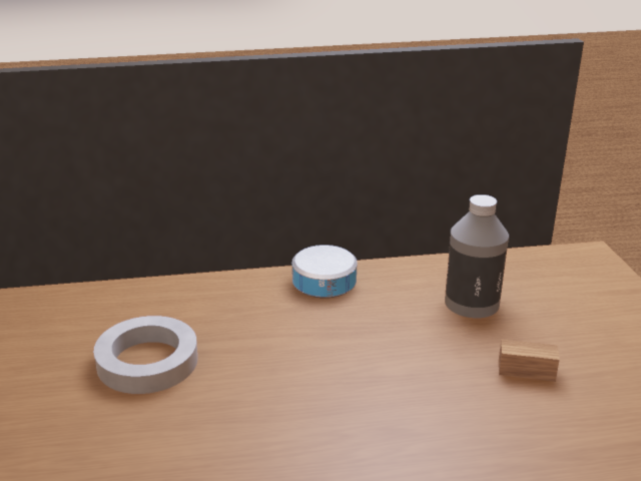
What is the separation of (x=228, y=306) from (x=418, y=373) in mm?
261

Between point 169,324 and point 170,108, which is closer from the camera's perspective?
point 169,324

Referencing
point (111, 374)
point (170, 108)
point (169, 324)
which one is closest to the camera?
point (111, 374)

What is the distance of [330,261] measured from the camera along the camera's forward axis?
102.7 centimetres

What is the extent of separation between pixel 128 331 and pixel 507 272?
0.507 metres

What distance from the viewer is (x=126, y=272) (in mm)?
1238

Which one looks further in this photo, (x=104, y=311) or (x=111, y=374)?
(x=104, y=311)

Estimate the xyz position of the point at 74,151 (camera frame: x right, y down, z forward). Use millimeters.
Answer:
(-358, -129, 1132)

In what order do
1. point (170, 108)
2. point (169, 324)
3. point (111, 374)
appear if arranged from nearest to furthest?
point (111, 374) → point (169, 324) → point (170, 108)

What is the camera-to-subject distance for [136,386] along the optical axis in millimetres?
836

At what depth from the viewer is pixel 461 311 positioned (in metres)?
0.977

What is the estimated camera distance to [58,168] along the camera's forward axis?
114.0 cm

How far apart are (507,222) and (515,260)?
8.74 inches

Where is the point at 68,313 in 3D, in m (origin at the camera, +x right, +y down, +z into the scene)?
(-0.317, 0.092, 0.978)

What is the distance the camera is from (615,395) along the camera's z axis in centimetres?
84.9

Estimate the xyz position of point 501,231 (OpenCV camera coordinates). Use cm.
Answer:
(21.3, -1.0, 93.9)

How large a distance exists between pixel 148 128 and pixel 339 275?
1.208 feet

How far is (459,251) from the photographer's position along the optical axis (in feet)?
3.101

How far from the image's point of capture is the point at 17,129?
3.617ft

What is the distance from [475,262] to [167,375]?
1.246ft

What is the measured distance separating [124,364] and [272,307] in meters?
0.217

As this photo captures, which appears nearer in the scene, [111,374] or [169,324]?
[111,374]

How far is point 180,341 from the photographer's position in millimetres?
886
